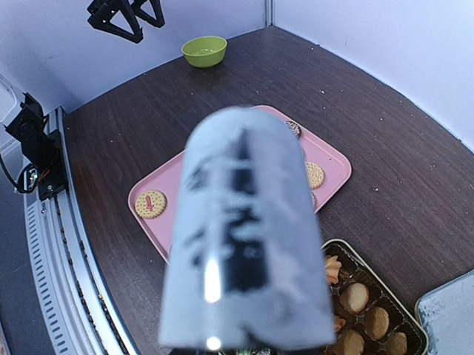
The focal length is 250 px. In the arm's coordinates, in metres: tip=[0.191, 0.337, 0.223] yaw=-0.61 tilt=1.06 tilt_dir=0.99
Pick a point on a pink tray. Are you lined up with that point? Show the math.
Pink tray: at (164, 179)
Spot straight below the gripper: (253, 329)
Offset right in the image ≈ -0.136 m
Offset up in the image ≈ 0.220 m
Image right, in the arm's axes = (cos(yaw), sin(yaw)) = (cos(-0.61), sin(-0.61)) = (0.820, -0.573)
Image up, in the arm's axes = (-sin(yaw), cos(yaw)) = (0.573, 0.820)
Move = offset right × image right + offset up × image up = -0.136 × (0.820, -0.573) + 0.220 × (0.573, 0.820) = (0.015, 0.258) m
Goal = tip + move = (0.191, 0.337) + (0.015, 0.258) = (0.206, 0.595) m
Length of the move = √(0.015² + 0.258²) = 0.258 m
Lined up (within 0.02 m)? 0.258 ≥ 0.02, so no
